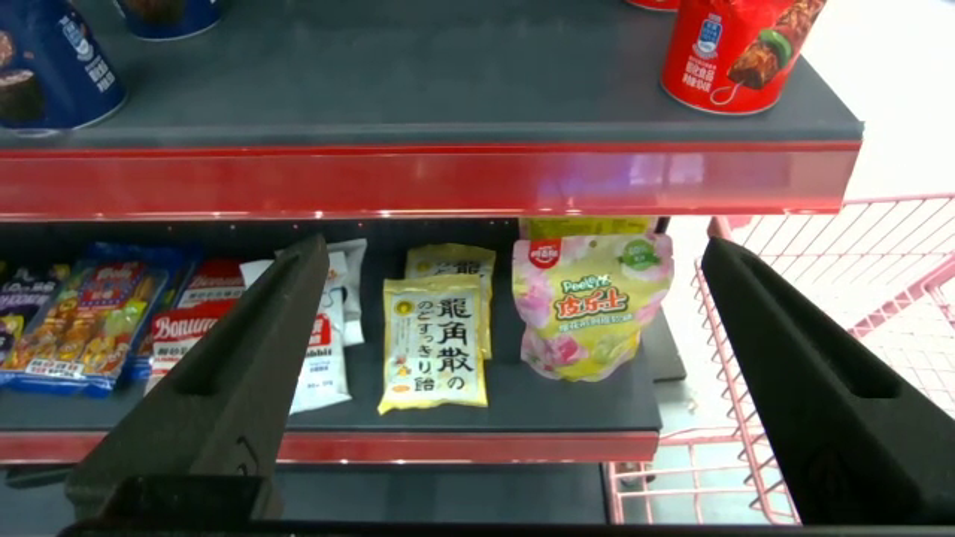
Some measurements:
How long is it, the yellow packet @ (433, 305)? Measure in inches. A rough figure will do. 7
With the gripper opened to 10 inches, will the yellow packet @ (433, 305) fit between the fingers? yes
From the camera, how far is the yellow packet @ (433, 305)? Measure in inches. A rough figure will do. 26
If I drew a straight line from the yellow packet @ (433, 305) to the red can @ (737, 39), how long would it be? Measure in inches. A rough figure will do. 19
